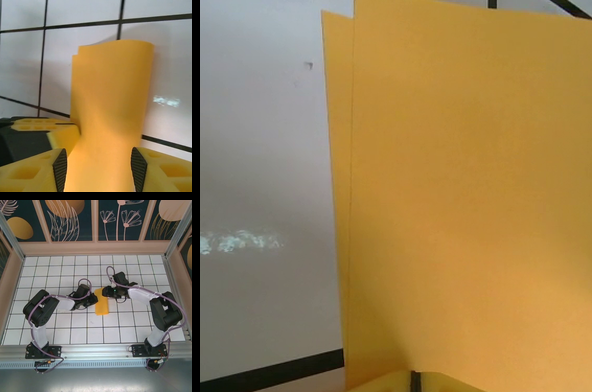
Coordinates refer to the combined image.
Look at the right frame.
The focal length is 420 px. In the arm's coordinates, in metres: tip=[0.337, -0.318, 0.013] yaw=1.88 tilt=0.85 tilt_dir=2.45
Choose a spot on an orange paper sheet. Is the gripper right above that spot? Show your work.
Orange paper sheet: at (486, 197)
Going straight down, the gripper lands at: (403, 386)
Gap right in the picture ≈ 0.027 m
Gap up in the picture ≈ 0.045 m
Picture right, in the arm's axes = (cos(yaw), sin(yaw)) = (cos(1.88), sin(1.88)) = (-0.304, 0.953)
Picture up, in the arm's axes = (-sin(yaw), cos(yaw)) = (-0.953, -0.304)
Move = gap right * picture right + gap up * picture up = 0.027 * (-0.304, 0.953) + 0.045 * (-0.953, -0.304) = (-0.051, 0.012) m
Goal = tip + move = (0.337, -0.318) + (-0.051, 0.012) = (0.286, -0.306) m
Distance to move = sqrt((-0.051)^2 + 0.012^2) = 0.052 m
Lined up (within 0.02 m)? 0.052 >= 0.02, so no
